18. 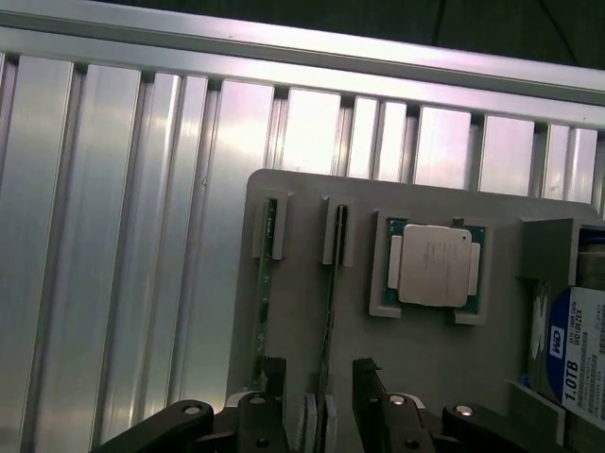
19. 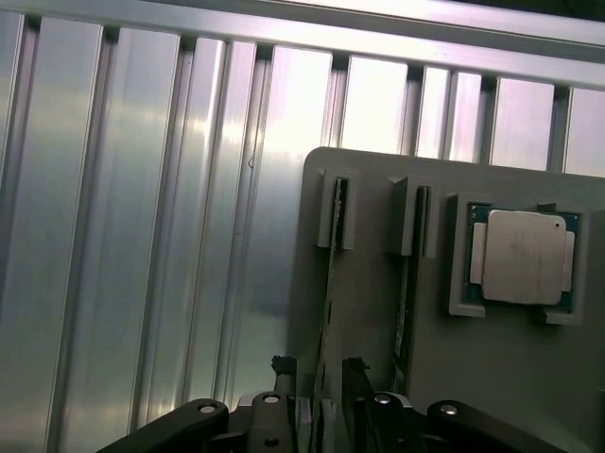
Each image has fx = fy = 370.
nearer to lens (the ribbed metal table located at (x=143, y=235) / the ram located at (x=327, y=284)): The ram.
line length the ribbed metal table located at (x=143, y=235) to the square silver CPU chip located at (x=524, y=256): 18.3 cm.
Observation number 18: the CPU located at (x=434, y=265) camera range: 19.9 cm.
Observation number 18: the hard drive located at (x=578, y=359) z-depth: 17.3 cm.
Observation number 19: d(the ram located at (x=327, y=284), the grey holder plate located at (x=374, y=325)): 4.1 cm.
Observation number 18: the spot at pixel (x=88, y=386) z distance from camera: 21.0 cm.
